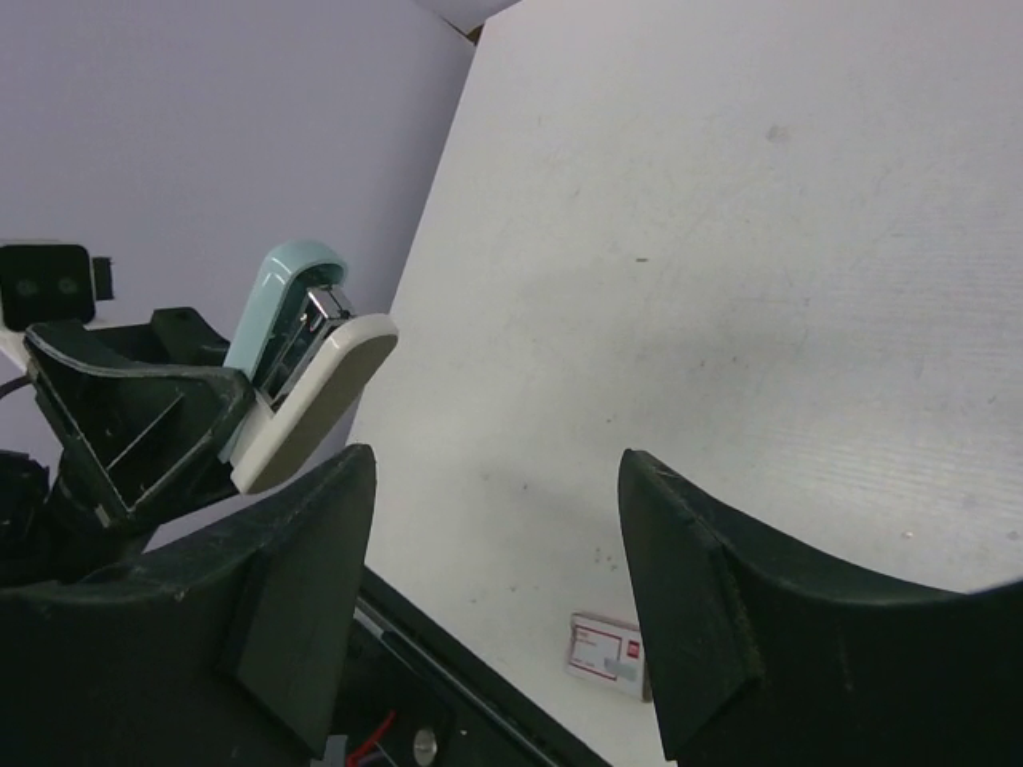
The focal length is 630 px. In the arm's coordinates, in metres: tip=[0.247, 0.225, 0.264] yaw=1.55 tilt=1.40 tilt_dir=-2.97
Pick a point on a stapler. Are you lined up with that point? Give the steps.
Stapler: pixel (312, 360)
Where the gripper would land if it went straight down: (895, 574)
Gap right in the image ≈ -0.081 m
Gap up in the image ≈ 0.054 m
Image right, in the arm's axes = (cos(yaw), sin(yaw)) = (cos(1.55), sin(1.55)) = (0.021, 1.000)
Image up, in the arm's axes = (-sin(yaw), cos(yaw)) = (-1.000, 0.021)
Move = gap right × image right + gap up × image up = -0.081 × (0.021, 1.000) + 0.054 × (-1.000, 0.021) = (-0.056, -0.080) m
Target = tip + move = (0.247, 0.225) + (-0.056, -0.080) = (0.191, 0.145) m
Distance to move = √((-0.056)² + (-0.080)²) = 0.098 m
Lined up (within 0.02 m)? 0.098 ≥ 0.02, so no
